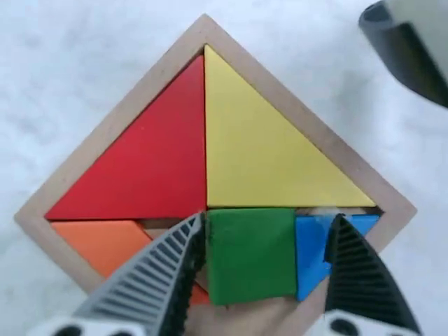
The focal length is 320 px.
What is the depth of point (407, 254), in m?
0.135
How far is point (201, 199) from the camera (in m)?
0.130
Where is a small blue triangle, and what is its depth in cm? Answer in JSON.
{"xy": [311, 227], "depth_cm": 12.8}
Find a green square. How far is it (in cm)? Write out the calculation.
Pixel: (250, 241)
Edge pixels: (249, 209), (252, 300)
Size in the image = √((252 - 249)² + (300 - 209)²) = 91 px
Actual size ≈ 3.6 cm
Depth = focal length × actual size / size in the image = 320 × 3.6 / 91 = 12.7 cm
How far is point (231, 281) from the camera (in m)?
0.125
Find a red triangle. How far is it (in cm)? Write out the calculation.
Pixel: (150, 174)
Edge pixels: (122, 134), (200, 210)
Size in the image = √((200 - 122)² + (210 - 134)²) = 109 px
Actual size ≈ 4.6 cm
Depth = focal length × actual size / size in the image = 320 × 4.6 / 109 = 13.5 cm
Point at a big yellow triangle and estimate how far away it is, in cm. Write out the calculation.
Pixel: (263, 164)
Edge pixels: (213, 206), (291, 124)
Size in the image = √((291 - 213)² + (206 - 124)²) = 113 px
Actual size ≈ 4.6 cm
Depth = focal length × actual size / size in the image = 320 × 4.6 / 113 = 13.0 cm
